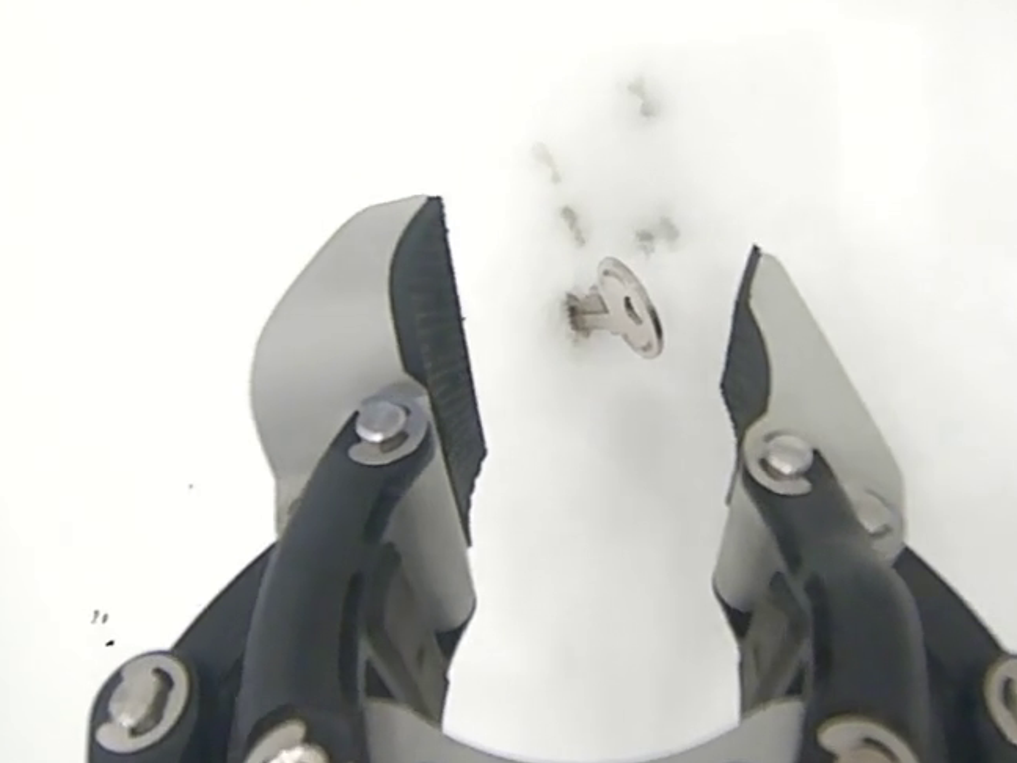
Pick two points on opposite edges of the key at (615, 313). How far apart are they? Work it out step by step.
Physical size: about 1.9 cm
Endpoints: (590, 289), (658, 354)
Size in the image = sqrt((658 - 590)^2 + (354 - 289)^2) = 94 px
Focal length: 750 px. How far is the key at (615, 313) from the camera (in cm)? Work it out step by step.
Depth = focal length * physical size / size in the image = 750 * 1.9 / 94 = 15.2 cm
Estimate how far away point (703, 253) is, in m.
0.149
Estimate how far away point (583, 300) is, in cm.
15.5
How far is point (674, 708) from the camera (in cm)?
15.6
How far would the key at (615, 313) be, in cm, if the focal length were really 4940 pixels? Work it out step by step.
Depth = focal length * physical size / size in the image = 4940 * 1.9 / 94 = 99.9 cm
